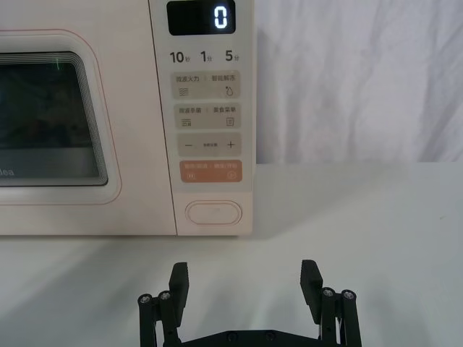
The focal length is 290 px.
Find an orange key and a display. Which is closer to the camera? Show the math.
Orange key: pixel (210, 170), depth ≈ 27.4 cm
Display: pixel (201, 16), depth ≈ 22.0 cm
Compare the depths: 22.0 < 27.4
Closer: display
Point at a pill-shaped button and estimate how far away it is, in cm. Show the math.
Location: (213, 214)
Endpoints: (185, 213), (241, 213)
Size in the image = 241 - 185 = 56 px
Physical size ≈ 5.8 cm
Distance = focal length × physical size / size in the image = 290 × 5.8 / 56 = 30.0 cm
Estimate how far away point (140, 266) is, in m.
0.283
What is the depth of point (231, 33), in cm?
22.5
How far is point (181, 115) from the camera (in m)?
0.253
